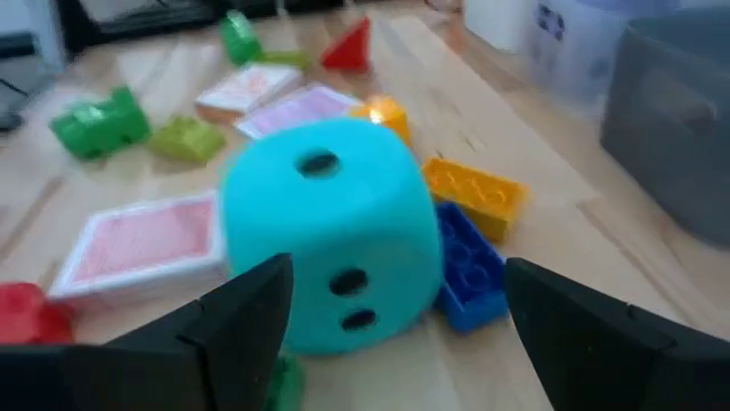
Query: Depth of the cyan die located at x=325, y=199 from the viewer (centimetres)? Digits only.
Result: 12.8
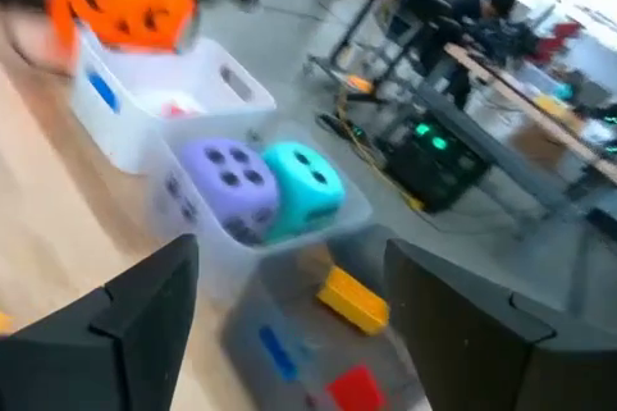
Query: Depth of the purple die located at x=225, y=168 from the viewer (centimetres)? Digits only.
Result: 34.4
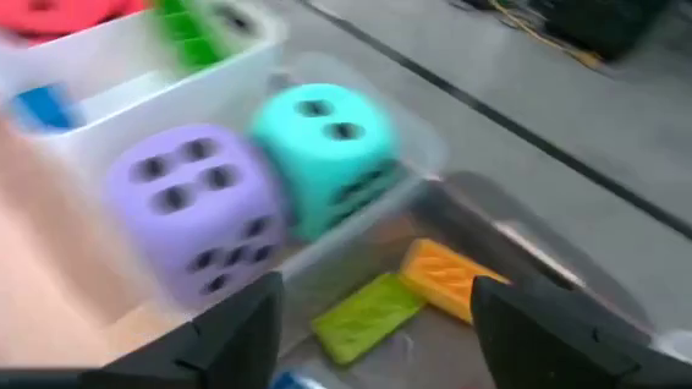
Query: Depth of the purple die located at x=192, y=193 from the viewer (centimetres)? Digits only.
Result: 20.9
